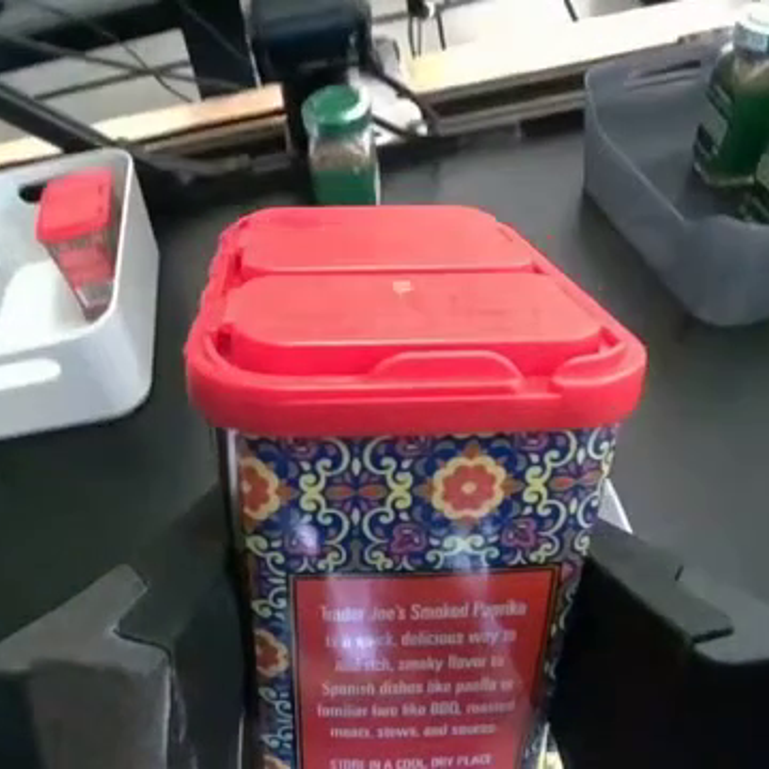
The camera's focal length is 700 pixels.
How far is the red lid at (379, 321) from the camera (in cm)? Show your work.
Actual size ≈ 4.5 cm
Opposite edges: (195, 321), (614, 321)
Apparent size = 614 - 195 = 419 px
Distance = focal length × actual size / apparent size = 700 × 4.5 / 419 = 7.5 cm
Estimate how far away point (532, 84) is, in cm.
60.3
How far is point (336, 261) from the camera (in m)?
0.09
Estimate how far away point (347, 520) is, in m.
0.07
